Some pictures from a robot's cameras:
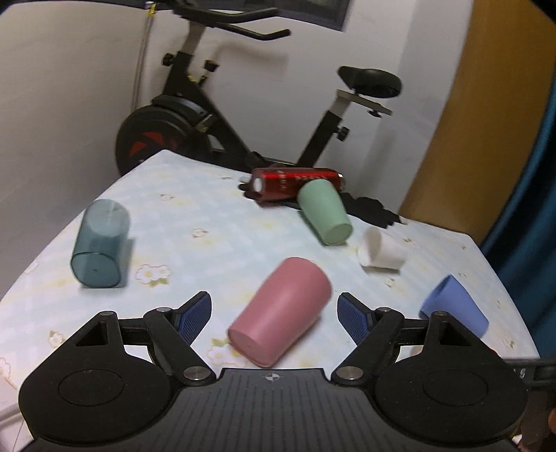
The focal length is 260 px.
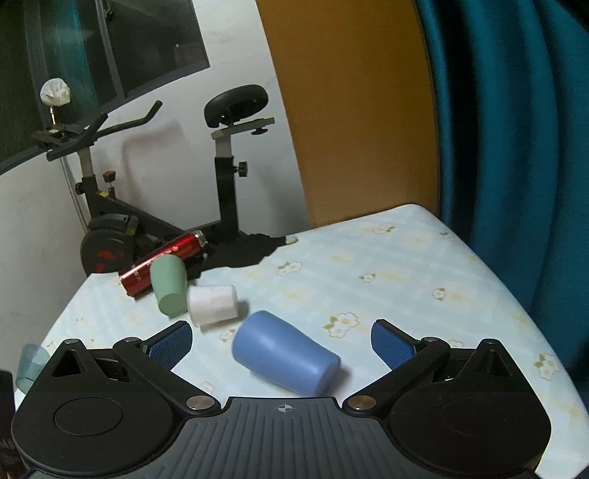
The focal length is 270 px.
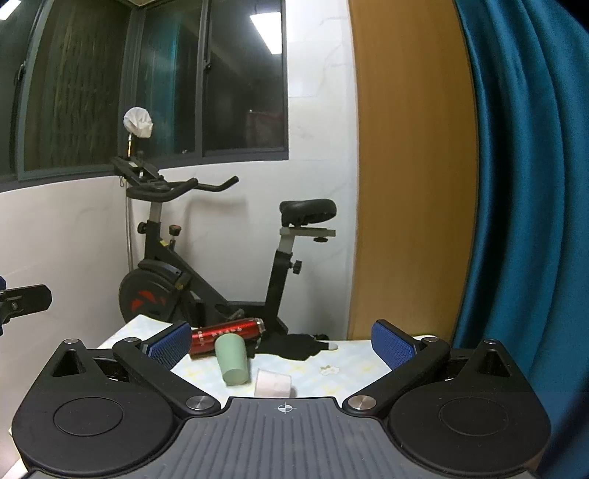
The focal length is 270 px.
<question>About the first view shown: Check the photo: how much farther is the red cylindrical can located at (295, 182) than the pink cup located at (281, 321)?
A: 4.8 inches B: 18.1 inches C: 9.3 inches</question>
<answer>C: 9.3 inches</answer>
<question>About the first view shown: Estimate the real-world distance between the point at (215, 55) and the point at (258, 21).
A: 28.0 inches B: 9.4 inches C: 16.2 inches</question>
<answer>B: 9.4 inches</answer>
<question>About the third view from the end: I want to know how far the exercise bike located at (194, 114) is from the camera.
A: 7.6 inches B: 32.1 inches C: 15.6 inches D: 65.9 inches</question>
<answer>B: 32.1 inches</answer>
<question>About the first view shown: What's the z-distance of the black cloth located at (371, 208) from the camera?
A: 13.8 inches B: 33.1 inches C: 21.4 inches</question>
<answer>C: 21.4 inches</answer>
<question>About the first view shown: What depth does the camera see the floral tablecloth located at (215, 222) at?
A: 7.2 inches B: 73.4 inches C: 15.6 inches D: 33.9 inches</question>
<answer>C: 15.6 inches</answer>
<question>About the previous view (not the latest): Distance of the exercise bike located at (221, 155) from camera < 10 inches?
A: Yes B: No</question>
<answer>B: No</answer>
